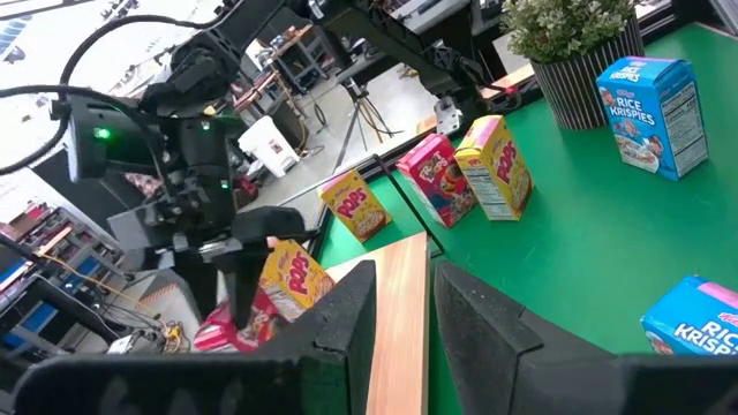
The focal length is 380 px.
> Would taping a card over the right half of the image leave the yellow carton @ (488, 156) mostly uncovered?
no
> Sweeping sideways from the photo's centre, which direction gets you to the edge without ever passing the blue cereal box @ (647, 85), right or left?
left
